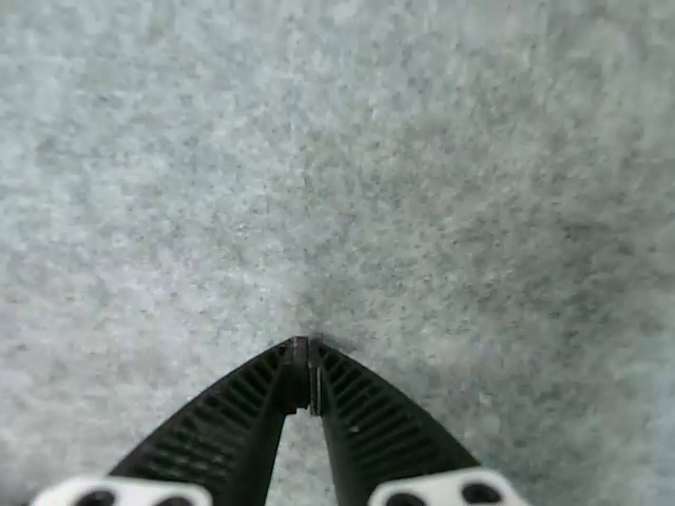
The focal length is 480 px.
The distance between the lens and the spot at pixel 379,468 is 3.2 in.
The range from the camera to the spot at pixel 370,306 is 5.0 in.
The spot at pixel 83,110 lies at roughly 4.4 in from the camera.
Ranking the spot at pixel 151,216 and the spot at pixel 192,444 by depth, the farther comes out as the spot at pixel 151,216.
